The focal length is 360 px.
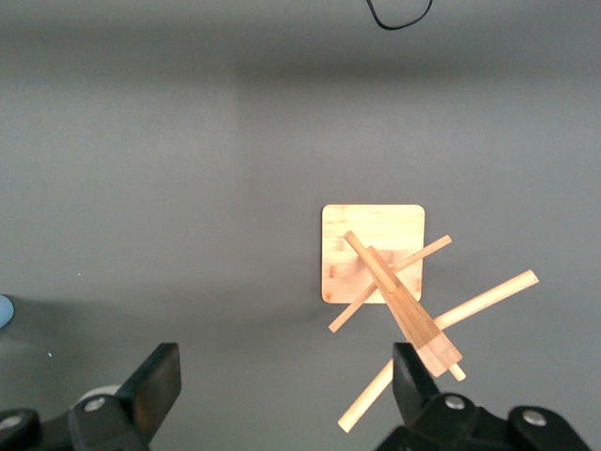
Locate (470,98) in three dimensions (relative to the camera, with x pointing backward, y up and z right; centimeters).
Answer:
(-55.9, 20.0, 26.0)

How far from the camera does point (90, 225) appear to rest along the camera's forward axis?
0.60 metres

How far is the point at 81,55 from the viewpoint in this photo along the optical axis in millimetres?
566

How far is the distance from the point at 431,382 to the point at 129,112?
1.985ft

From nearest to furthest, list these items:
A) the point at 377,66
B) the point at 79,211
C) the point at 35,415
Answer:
the point at 35,415
the point at 377,66
the point at 79,211

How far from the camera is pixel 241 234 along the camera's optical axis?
594mm

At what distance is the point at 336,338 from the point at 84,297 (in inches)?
17.06

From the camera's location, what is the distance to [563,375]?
0.61 meters

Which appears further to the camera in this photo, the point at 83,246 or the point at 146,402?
the point at 83,246

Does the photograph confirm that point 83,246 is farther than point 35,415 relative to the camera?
Yes

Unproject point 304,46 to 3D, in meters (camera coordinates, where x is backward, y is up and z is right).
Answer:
(-0.556, 0.277, 0.002)

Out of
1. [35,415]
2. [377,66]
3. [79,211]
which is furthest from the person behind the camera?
[79,211]

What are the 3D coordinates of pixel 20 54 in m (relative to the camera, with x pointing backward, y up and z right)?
(-0.568, 0.272, -0.445)

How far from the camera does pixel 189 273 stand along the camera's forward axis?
604mm

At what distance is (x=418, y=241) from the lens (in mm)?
580

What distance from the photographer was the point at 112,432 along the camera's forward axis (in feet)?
0.29

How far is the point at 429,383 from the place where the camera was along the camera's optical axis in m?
0.12

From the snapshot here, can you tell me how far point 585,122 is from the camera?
1.836 feet

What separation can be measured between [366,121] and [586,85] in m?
0.34

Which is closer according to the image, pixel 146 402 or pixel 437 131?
pixel 146 402

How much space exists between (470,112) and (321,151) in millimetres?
240

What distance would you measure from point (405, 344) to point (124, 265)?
57.2 centimetres

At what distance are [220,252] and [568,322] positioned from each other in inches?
23.28
